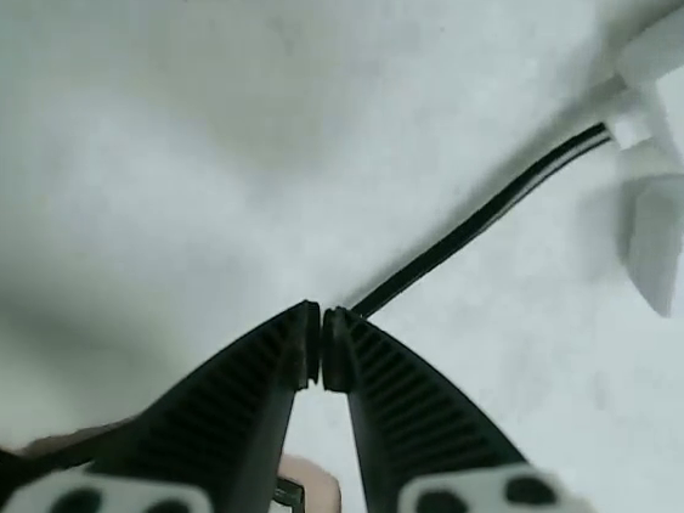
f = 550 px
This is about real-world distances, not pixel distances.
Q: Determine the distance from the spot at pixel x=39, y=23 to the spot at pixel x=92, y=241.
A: About 6.0 cm
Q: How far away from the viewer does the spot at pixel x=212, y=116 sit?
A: About 14.1 cm
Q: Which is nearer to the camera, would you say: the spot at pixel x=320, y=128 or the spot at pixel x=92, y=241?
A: The spot at pixel x=320, y=128
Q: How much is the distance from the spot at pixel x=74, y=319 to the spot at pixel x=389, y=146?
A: About 11.6 cm
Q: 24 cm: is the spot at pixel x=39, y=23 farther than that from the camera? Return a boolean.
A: False
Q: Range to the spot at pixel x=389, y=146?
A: About 14.2 cm
